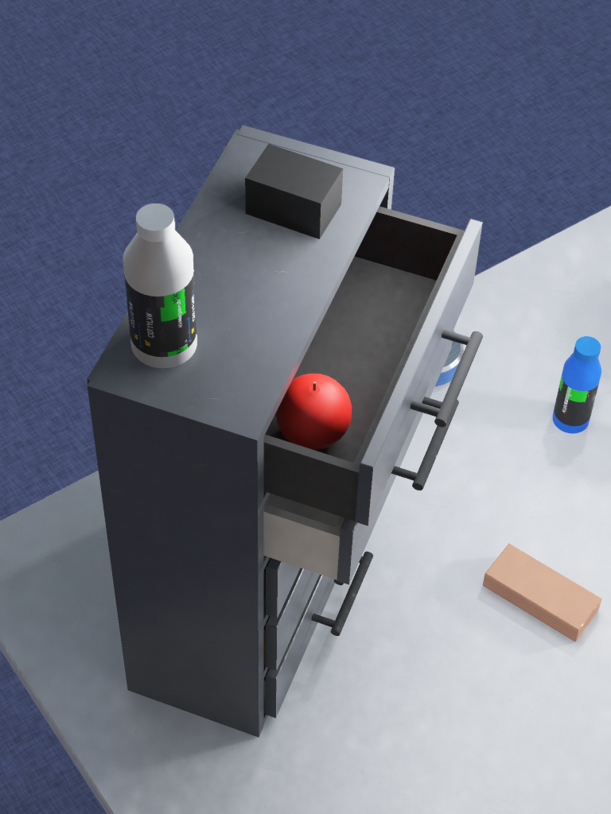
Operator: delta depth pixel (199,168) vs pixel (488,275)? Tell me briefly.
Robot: Looks like 1.39 m.
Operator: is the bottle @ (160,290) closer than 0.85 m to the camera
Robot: No.
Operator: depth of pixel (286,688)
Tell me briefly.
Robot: Maybe 1.81 m.
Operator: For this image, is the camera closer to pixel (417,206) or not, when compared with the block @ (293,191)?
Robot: No.
